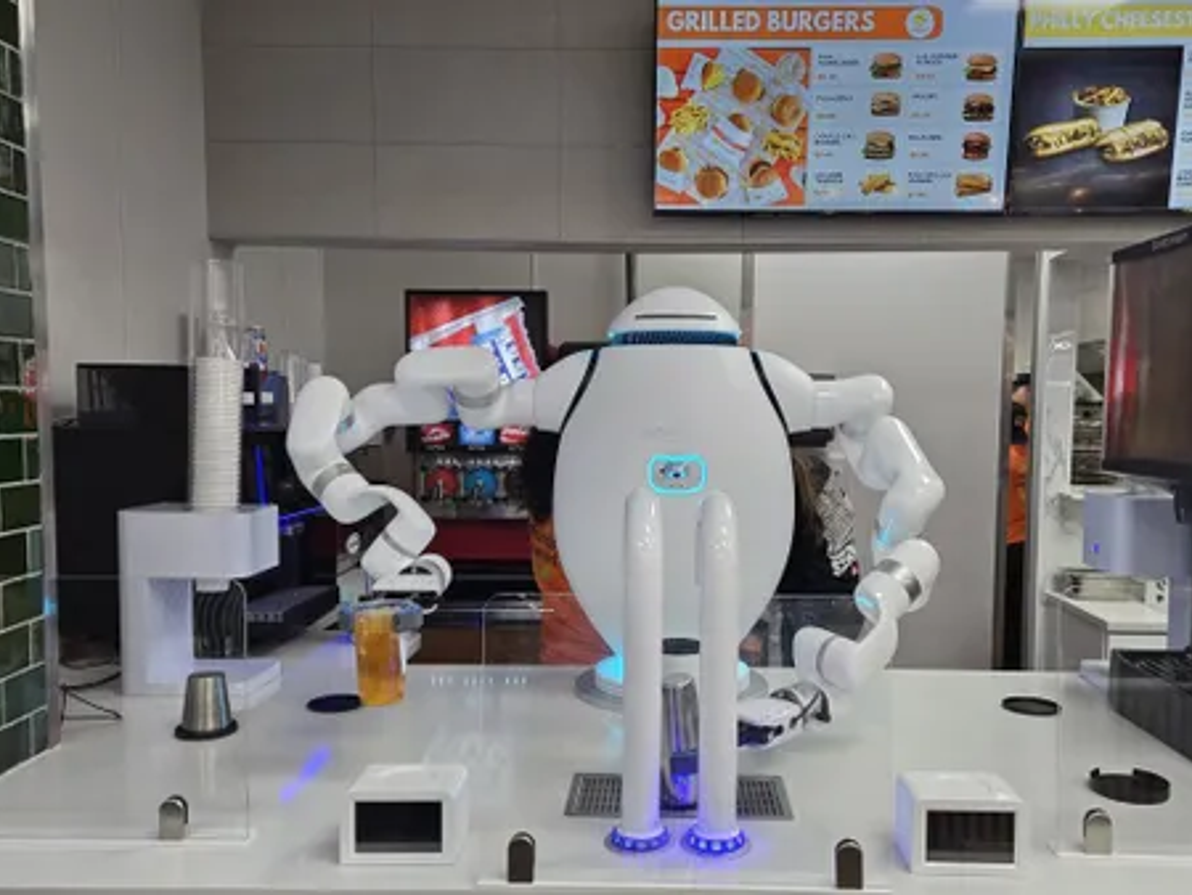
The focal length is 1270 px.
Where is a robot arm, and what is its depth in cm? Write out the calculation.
Position in the image: (891, 538)
Endpoints: (825, 718), (872, 377)
Apparent size = sqrt((872 - 825)^2 + (718 - 377)^2) = 344 px
True size ≈ 49.7 cm
Depth = focal length * true size / apparent size = 1270 * 49.7 / 344 = 183.5 cm
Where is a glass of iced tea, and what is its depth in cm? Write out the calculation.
Position in the image: (377, 655)
Endpoints: (374, 605), (382, 703)
Apparent size = sqrt((382 - 374)^2 + (703 - 605)^2) = 98 px
True size ≈ 15.1 cm
Depth = focal length * true size / apparent size = 1270 * 15.1 / 98 = 195.7 cm
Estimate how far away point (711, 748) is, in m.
1.376
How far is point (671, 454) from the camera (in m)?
1.767
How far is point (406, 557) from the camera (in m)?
1.852
